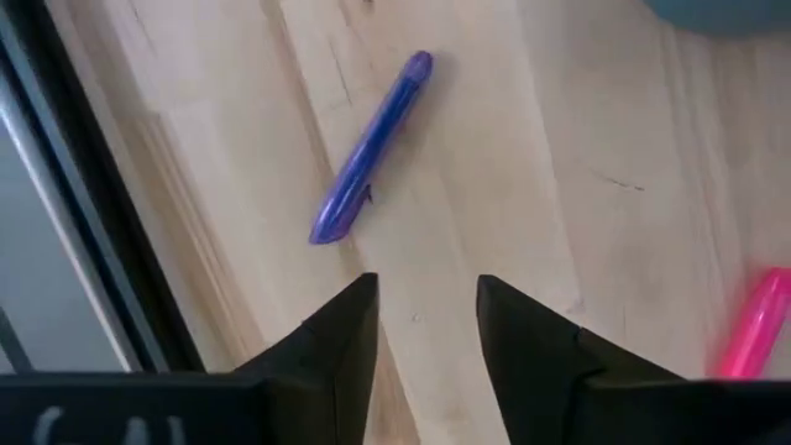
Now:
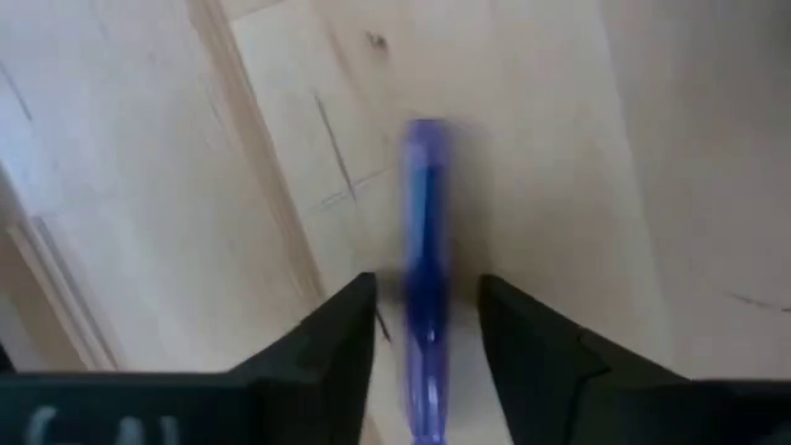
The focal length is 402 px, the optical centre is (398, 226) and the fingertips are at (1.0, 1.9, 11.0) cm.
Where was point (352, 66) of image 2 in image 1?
[352, 17]
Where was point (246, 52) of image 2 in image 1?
[286, 10]
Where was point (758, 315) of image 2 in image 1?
[618, 192]
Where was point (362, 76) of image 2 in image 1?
[358, 23]
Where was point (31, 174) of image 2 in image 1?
[151, 79]
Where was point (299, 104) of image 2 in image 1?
[317, 42]
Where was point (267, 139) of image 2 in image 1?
[297, 64]
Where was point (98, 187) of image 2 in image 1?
[193, 93]
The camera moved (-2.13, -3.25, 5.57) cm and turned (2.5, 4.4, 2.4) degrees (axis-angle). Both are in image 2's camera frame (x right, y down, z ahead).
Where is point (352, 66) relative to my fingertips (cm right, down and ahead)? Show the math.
Same point in image 1: (352, 17)
Lens distortion: small
With the camera's turn undone = (352, 17) rotated by (-2.5, -4.4, -2.4) degrees = (313, 39)
Parallax in x = 313 - 352 = -39 px
Pixels from centre = 313 - 398 = -85 px
Depth = (focal length * move right - pixels from centre * move ahead) / parallax = (402 * (-2.13) - (-85) * 5.57) / (-39) = (-856.26 - (-473.45)) / (-39) = -382.81 / (-39) = 9.8 cm
Right of the camera = (x - centre x) * depth / focal length = (352 - 398) * 9.8 / 402 = -1.1 cm
Down from the camera = (y - centre y) * depth / focal length = (66 - 226) * 9.8 / 402 = -3.9 cm
From the fingertips = (right, down, depth) - fingertips = (-1.1, -3.9, 9.8) - (1.0, 1.9, 11.0) = (-2.1, -5.8, -1.2) cm
Between the fingers? no
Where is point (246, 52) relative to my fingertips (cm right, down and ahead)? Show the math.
Same point in image 1: (286, 10)
Lens distortion: small, but the shift is too small to rely on once the turn is undone
Depth by eye ~ 9.4 cm
Right of the camera = (x - centre x) * depth / focal length = (246 - 398) * 9.4 / 402 = -3.6 cm
Down from the camera = (y - centre y) * depth / focal length = (52 - 226) * 9.4 / 402 = -4.1 cm
From the fingertips = (right, down, depth) - fingertips = (-3.6, -4.1, 9.4) - (1.0, 1.9, 11.0) = (-4.6, -6.0, -1.6) cm
Between the fingers? no
